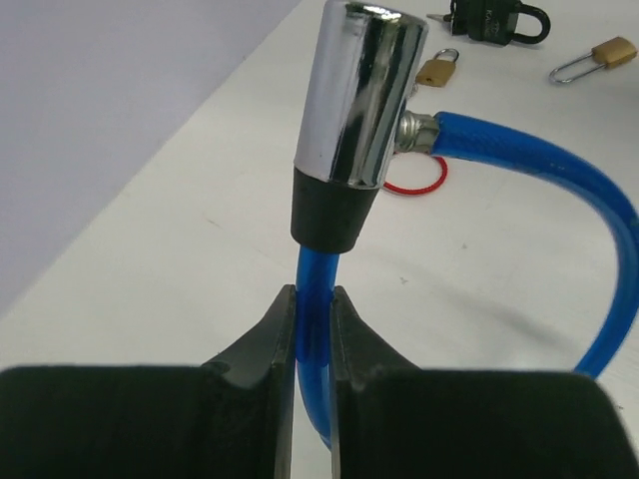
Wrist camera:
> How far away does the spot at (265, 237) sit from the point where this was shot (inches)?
16.7 in.
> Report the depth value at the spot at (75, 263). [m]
0.512 m.
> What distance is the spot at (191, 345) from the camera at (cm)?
38.6 cm.
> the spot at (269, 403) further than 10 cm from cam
No.
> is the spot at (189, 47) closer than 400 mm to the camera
No.
